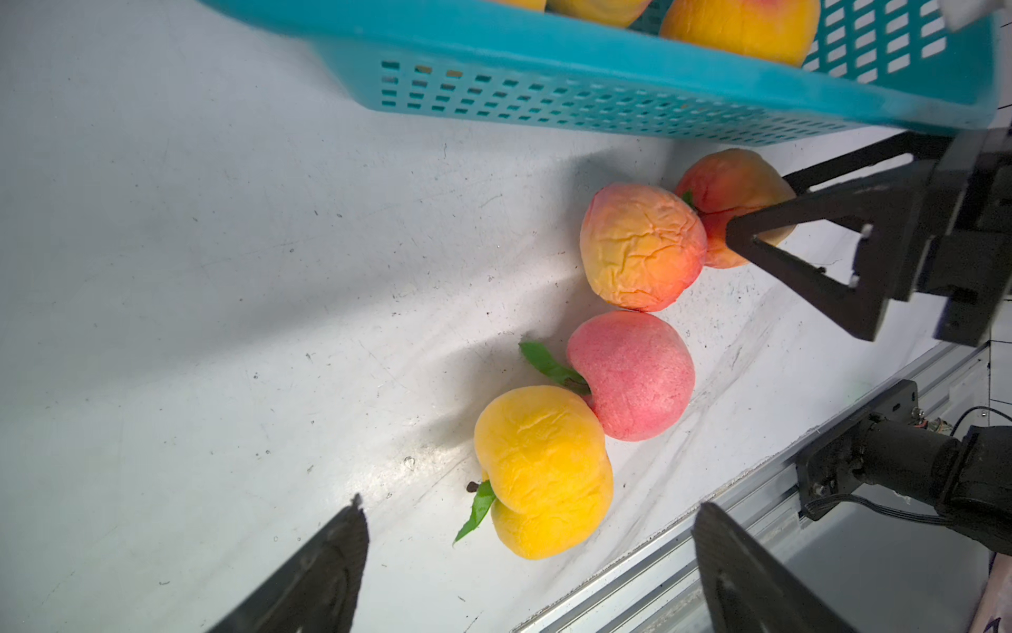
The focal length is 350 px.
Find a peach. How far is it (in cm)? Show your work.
Pixel: (627, 352)
Edge pixels: (591, 392), (685, 347)
Span in pixels = √((685 - 591)² + (392 - 347)²) = 104 px
Real span ≈ 5.7 cm
Distance from the camera = focal length × real span / span in pixels = 350 × 5.7 / 104 = 19.2 cm
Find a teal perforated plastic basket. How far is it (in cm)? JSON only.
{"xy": [479, 60], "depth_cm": 9.7}
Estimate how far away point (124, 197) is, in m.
0.15
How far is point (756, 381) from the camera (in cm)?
31.2
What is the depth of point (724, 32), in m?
0.17
